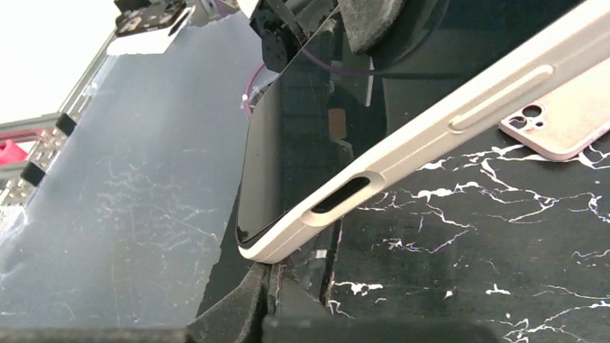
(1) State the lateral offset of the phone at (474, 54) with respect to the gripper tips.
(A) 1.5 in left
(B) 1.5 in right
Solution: B
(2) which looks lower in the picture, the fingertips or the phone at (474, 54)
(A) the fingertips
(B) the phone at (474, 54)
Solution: A
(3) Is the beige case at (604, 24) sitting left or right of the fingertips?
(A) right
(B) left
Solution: A
